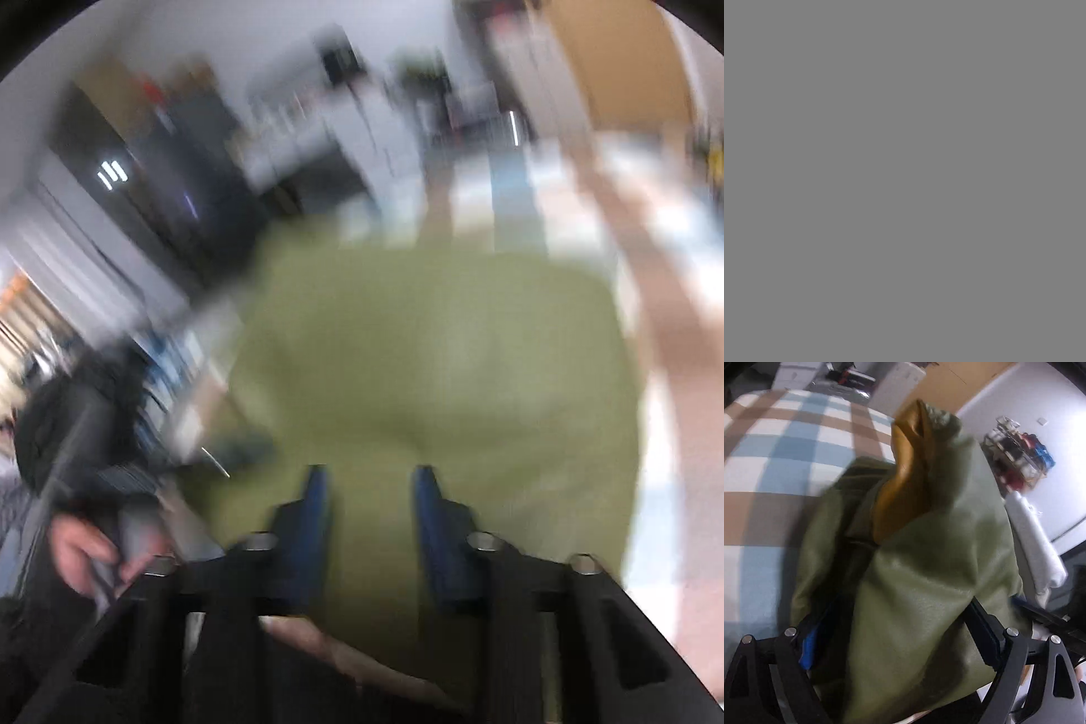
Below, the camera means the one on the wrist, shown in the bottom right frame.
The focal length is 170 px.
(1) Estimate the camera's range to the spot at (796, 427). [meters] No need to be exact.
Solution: Around 0.19 m
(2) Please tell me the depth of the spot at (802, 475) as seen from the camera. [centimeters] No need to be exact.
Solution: Around 16 cm
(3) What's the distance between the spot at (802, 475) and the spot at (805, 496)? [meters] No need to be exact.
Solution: Around 0.03 m
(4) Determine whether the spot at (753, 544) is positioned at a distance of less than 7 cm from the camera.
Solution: No
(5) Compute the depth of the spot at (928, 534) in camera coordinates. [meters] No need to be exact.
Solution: Around 0.08 m
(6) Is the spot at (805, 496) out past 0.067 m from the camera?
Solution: Yes
